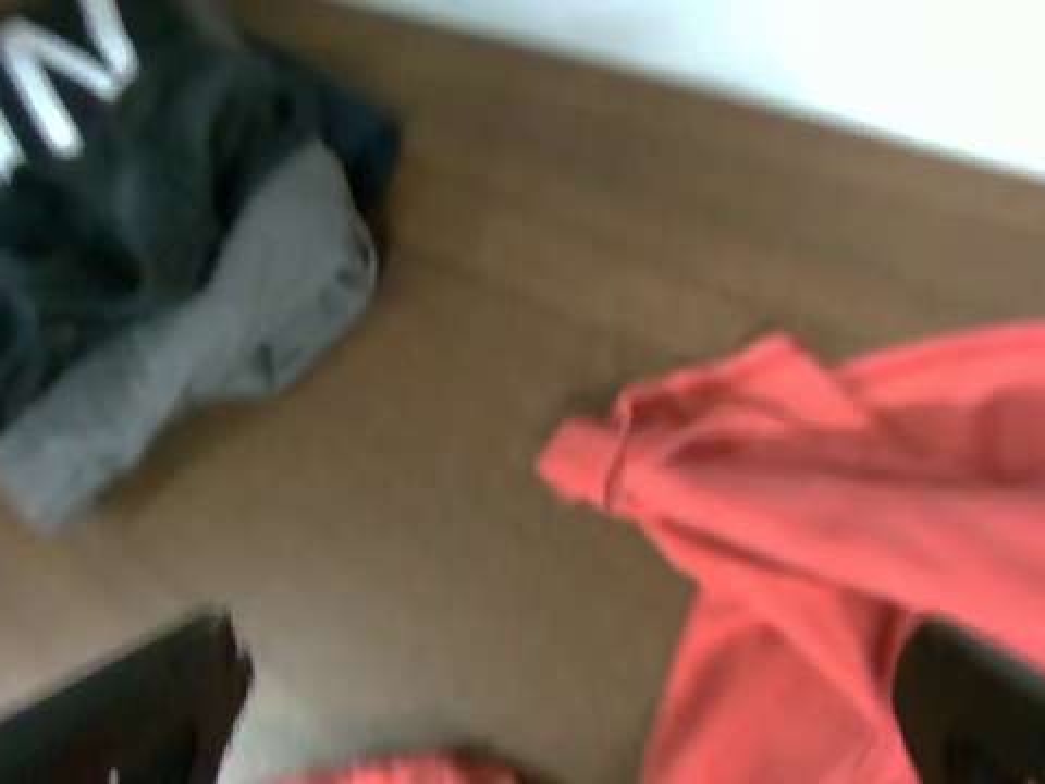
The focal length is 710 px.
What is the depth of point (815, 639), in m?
0.258
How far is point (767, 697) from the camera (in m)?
0.266
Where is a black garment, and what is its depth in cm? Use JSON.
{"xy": [79, 247], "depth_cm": 35.1}
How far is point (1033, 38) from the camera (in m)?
0.271
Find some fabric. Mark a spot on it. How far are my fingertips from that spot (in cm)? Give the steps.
Where the fingertips would meet: at (567, 649), depth ≈ 9.5 cm
Fabric: at (234, 345), depth ≈ 37.2 cm
Forward = object depth - fingertip depth = 37.2 - 9.5 = 27.7 cm
Right of the fingertips ≈ -17.7 cm
Down from the fingertips ≈ -5.8 cm
Total distance = sqrt(forward^2 + right^2 + down^2) = sqrt(27.7^2 + (-17.7)^2 + (-5.8)^2) = 33.4 cm
